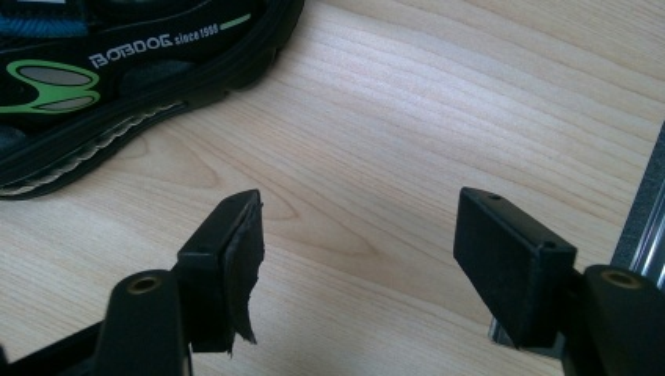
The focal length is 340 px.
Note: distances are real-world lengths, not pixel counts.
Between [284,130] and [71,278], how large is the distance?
0.12 metres

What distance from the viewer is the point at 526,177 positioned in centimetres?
15.8

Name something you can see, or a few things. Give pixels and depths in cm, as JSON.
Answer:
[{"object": "metal bar", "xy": [648, 227], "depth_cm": 15.6}]

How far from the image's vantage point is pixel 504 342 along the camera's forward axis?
0.15 metres

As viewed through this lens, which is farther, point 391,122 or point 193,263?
point 391,122

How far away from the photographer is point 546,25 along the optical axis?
163mm

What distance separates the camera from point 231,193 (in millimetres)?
157

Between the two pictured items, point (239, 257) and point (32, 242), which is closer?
point (239, 257)

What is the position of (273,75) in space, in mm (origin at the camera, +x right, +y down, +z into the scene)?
(-27, -54, 161)

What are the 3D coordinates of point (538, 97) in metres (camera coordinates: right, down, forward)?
(0.099, -0.043, 0.160)

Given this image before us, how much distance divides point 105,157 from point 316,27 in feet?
0.38

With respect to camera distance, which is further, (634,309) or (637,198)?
(637,198)

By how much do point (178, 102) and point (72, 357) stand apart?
0.11 meters

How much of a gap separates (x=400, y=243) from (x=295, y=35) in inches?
4.35

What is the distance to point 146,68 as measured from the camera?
0.426 feet

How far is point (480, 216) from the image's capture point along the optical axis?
3.39 inches

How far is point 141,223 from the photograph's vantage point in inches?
6.14

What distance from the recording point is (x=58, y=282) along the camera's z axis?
15.4 centimetres
